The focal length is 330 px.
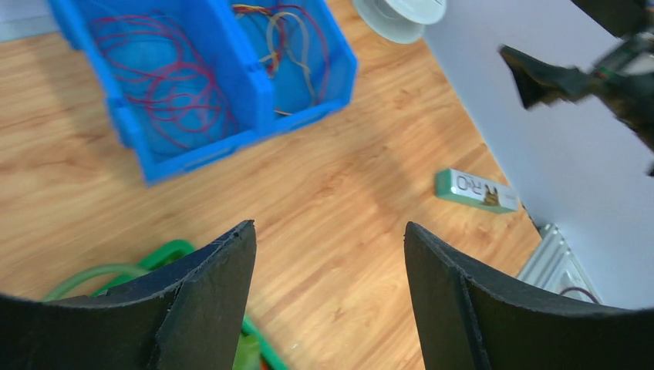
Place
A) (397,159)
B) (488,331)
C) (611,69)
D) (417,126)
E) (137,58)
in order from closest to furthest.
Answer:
(488,331) < (611,69) < (137,58) < (397,159) < (417,126)

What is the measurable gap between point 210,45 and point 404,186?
381mm

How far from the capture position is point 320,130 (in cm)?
54.5

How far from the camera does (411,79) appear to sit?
0.682 meters

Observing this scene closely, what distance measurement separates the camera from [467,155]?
2.313ft

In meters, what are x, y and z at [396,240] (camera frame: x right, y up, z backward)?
(0.106, -0.088, -0.562)

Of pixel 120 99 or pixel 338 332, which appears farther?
pixel 338 332

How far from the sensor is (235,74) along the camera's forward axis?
40.8 cm

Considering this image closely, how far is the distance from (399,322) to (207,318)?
0.489m

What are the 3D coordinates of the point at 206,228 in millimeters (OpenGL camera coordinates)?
(-163, -52, -427)

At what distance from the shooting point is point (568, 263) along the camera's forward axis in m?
0.771

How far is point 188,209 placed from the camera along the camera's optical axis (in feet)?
1.386

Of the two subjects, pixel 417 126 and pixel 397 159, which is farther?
pixel 417 126

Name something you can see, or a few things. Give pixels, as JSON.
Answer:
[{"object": "spool", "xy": [401, 11]}]

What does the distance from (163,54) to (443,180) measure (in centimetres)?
49.7

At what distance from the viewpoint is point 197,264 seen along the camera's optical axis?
3.63 inches

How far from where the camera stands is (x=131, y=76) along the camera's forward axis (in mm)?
424

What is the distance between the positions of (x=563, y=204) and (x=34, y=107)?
0.953 metres
